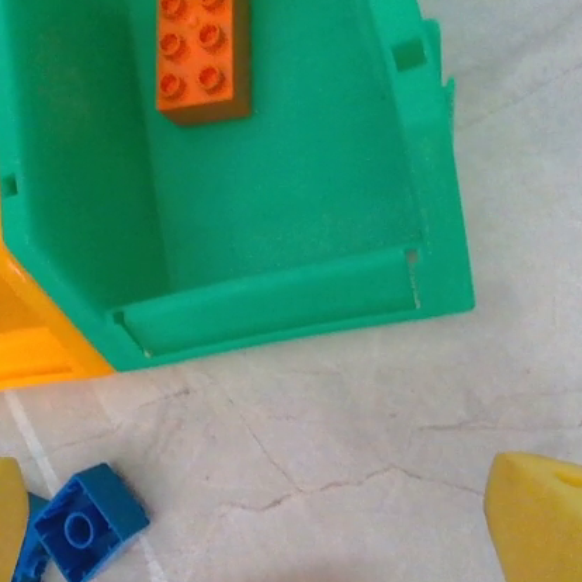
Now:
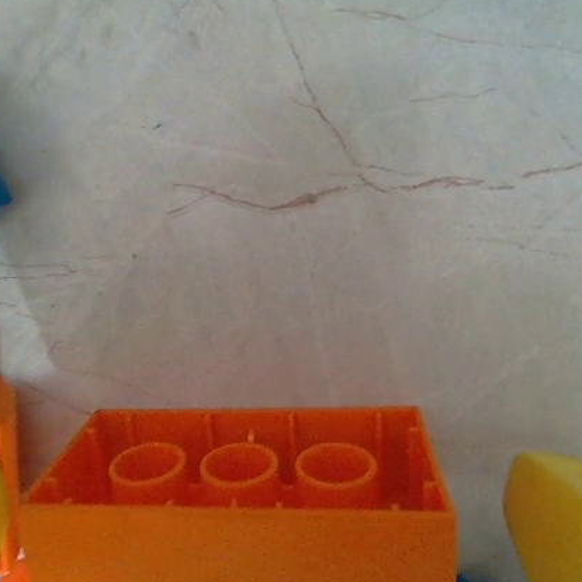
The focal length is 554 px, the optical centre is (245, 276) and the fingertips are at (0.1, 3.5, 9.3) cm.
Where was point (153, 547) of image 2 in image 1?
out of view
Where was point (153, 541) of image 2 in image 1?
out of view
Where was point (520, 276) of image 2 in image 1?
[382, 525]
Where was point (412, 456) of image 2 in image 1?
out of view
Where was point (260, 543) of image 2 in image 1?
out of view
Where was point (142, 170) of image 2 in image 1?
[204, 499]
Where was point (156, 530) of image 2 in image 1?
out of view
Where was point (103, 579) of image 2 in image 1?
out of view
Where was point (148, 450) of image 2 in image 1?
out of view
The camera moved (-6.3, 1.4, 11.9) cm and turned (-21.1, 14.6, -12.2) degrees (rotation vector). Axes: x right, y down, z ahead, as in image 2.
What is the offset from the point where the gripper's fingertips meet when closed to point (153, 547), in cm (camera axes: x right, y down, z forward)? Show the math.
In image 1: out of view, so can't triangulate
Depth ≈ 7.9 cm
Right of the camera = (x - centre x) · depth / focal length = (153 - 245) · 7.9 / 554 = -1.3 cm
Down from the camera = (y - centre y) · depth / focal length = (547 - 276) · 7.9 / 554 = 3.9 cm
From the fingertips = (right, down, depth) - fingertips = (-1.3, 3.9, 7.9) - (0.1, 3.5, 9.3) = (-1.4, 0.4, -1.4) cm
If I closed now, would that point be between the fingertips? yes
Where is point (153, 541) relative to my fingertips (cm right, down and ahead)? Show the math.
In image 1: out of view, so can't triangulate
Depth ≈ 7.9 cm
Right of the camera = (x - centre x) · depth / focal length = (153 - 245) · 7.9 / 554 = -1.3 cm
Down from the camera = (y - centre y) · depth / focal length = (541 - 276) · 7.9 / 554 = 3.8 cm
From the fingertips = (right, down, depth) - fingertips = (-1.3, 3.8, 7.9) - (0.1, 3.5, 9.3) = (-1.4, 0.3, -1.4) cm
If I closed now, would that point be between the fingertips? yes
